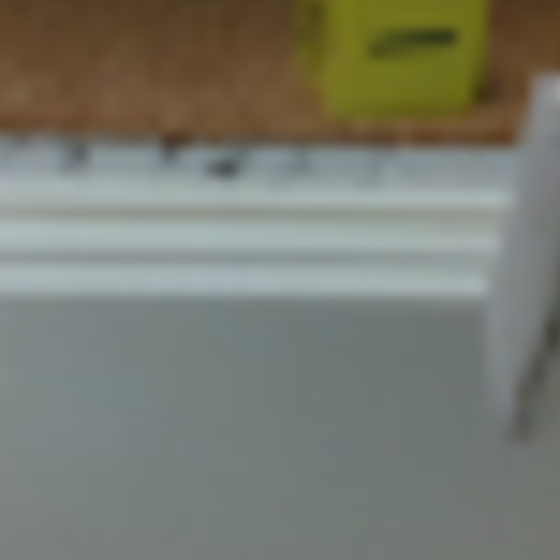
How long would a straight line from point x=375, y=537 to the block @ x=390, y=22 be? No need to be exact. 5 inches
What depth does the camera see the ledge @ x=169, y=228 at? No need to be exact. 13 inches
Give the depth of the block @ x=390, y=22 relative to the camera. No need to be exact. 14 inches
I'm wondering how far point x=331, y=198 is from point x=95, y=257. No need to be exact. 2 inches
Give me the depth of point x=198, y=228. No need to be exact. 13 inches
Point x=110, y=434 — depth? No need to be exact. 13 inches
